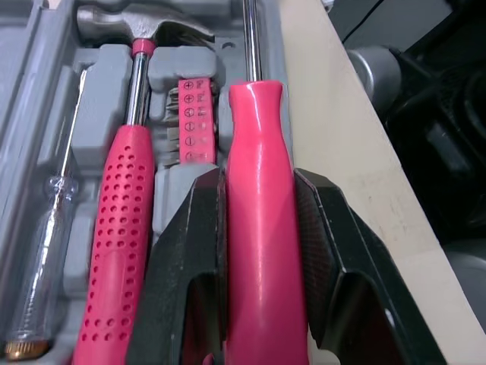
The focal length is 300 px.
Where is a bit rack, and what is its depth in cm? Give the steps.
Location: (191, 128)
Edges: (179, 121), (214, 120)
Size in the image = √((214 - 179)² + (121 - 120)²) = 35 px
Physical size ≈ 1.6 cm
Depth = focal length × physical size / size in the image = 300 × 1.6 / 35 = 13.7 cm
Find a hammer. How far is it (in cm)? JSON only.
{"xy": [128, 214], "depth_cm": 11.2}
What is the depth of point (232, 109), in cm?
10.7
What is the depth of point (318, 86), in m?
0.16
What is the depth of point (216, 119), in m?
0.14
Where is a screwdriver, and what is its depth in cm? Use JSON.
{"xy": [261, 227], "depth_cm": 7.7}
